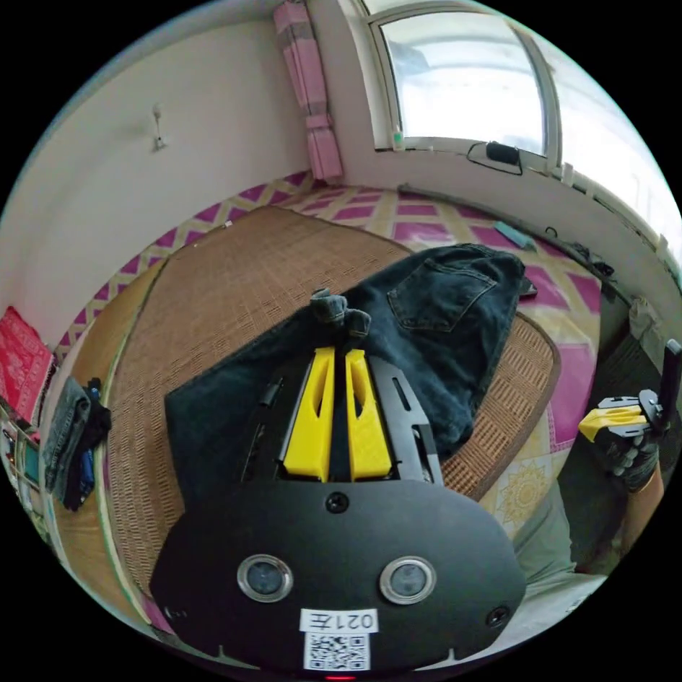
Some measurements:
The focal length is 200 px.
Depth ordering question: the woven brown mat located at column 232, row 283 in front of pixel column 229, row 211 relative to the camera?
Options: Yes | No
Yes
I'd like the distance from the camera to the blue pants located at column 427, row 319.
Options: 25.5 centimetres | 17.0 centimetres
25.5 centimetres
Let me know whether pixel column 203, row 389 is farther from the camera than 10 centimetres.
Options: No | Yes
Yes
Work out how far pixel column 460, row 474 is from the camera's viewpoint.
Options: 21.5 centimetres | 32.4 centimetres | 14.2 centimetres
14.2 centimetres
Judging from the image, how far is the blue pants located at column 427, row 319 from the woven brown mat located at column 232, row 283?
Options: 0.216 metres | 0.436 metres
0.436 metres
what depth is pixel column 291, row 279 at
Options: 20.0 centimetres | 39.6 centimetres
39.6 centimetres
